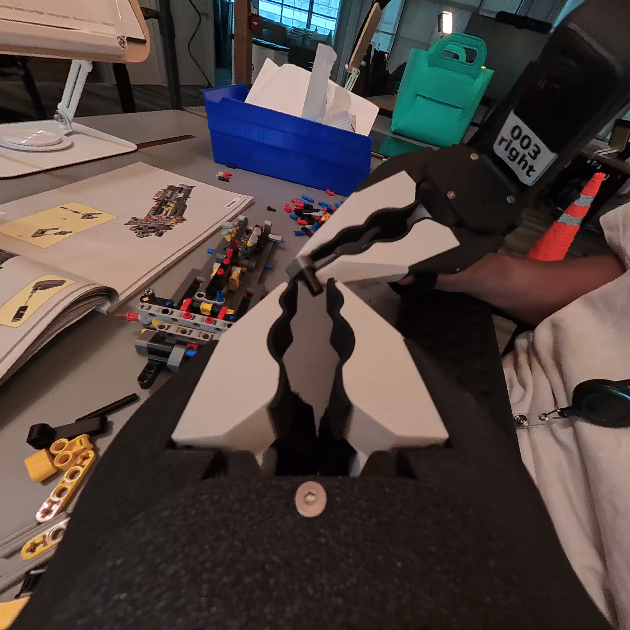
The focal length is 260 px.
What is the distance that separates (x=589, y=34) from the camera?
0.356 feet

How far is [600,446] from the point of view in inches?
7.07

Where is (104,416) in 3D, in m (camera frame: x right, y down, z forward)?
(-0.125, 0.060, 0.157)

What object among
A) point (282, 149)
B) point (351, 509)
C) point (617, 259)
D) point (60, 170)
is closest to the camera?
point (351, 509)

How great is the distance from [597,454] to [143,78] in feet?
17.683

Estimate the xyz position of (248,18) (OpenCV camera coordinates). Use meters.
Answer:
(-0.816, -3.622, 3.229)

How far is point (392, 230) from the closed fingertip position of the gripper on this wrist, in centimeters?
8.8

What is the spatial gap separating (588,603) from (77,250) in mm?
355

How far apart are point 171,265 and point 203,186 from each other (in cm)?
19.6

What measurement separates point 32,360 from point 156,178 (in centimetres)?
32.0

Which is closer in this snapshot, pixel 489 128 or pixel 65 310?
pixel 65 310

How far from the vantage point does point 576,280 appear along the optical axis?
0.966 ft

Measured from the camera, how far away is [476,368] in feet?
0.743

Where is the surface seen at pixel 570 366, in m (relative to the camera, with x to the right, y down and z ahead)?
(0.223, 0.045, 0.231)

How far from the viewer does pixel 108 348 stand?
0.637ft

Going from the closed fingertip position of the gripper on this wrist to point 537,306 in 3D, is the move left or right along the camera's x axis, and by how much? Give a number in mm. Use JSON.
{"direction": "right", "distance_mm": 260}

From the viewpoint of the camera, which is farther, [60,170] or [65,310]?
[60,170]

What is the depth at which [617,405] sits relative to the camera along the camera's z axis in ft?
0.575

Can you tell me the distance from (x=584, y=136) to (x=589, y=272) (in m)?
0.237

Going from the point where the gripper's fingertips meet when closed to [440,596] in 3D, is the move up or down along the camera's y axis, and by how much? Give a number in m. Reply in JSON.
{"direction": "down", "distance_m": 0.056}

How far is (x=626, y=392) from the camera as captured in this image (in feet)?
0.568

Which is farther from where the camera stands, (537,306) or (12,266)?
(537,306)

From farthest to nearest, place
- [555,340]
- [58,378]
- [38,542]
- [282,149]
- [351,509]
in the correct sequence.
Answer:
[282,149]
[555,340]
[58,378]
[38,542]
[351,509]

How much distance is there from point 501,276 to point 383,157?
0.626 m

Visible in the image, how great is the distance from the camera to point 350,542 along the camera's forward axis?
44 mm

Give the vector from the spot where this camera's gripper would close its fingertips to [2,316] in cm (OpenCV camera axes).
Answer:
(-20.0, 1.6, 1.7)

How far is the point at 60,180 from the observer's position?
1.116 ft
